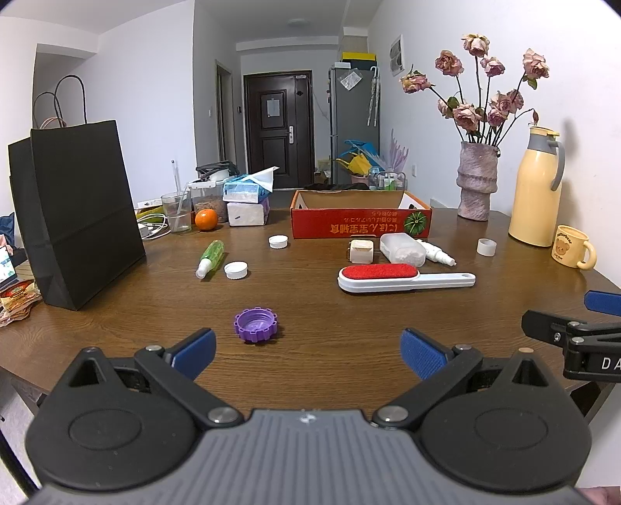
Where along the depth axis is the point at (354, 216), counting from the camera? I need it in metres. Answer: 0.628 m or so.
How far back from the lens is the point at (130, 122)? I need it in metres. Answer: I'd say 2.456 m.
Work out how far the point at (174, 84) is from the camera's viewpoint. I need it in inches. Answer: The depth is 92.4 in.
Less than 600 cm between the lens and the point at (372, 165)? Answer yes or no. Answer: yes
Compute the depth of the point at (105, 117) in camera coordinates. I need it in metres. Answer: Maybe 2.397 m.
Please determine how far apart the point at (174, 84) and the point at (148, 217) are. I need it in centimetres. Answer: Somewhere around 243.8 cm.
